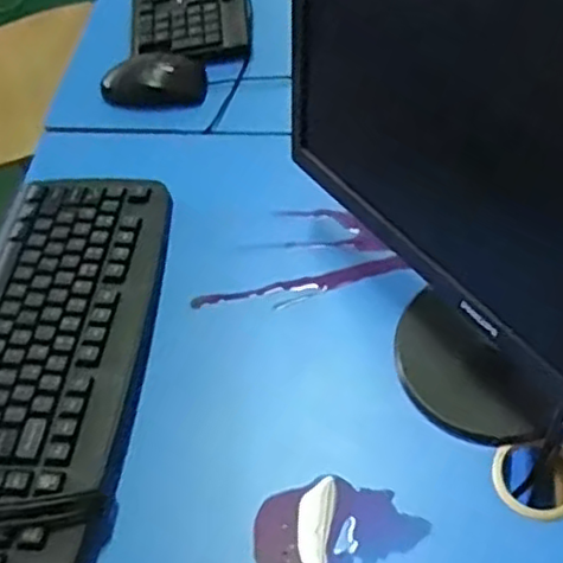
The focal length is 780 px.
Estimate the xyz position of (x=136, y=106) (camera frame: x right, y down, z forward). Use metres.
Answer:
(-0.156, -0.191, 0.869)

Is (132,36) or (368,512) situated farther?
(132,36)

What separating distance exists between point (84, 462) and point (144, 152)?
346 millimetres

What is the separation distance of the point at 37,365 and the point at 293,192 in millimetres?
287

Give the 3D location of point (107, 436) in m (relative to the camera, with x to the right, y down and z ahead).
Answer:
(-0.133, 0.120, 0.613)

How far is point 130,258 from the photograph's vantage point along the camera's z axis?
0.709 metres

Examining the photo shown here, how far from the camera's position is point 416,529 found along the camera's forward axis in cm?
56.6

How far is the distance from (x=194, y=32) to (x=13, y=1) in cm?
198.6

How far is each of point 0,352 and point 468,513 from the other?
39.5 centimetres

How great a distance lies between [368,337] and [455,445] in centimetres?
12.1

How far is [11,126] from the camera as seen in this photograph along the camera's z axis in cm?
134.8

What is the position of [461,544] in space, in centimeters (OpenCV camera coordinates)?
(13.2, 19.3, 56.0)

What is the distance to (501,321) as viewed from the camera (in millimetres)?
560

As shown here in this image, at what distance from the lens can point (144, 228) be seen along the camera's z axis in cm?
73.0

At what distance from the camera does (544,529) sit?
0.556 m

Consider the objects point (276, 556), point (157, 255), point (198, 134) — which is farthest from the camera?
point (198, 134)

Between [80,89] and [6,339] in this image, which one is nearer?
[6,339]

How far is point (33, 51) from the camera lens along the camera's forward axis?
1.395m

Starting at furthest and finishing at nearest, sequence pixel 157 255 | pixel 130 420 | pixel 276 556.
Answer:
1. pixel 157 255
2. pixel 130 420
3. pixel 276 556

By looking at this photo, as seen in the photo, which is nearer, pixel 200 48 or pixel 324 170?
pixel 324 170

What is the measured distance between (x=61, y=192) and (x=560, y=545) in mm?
541

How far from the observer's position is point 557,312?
1.748 ft

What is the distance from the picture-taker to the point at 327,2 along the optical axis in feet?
1.844
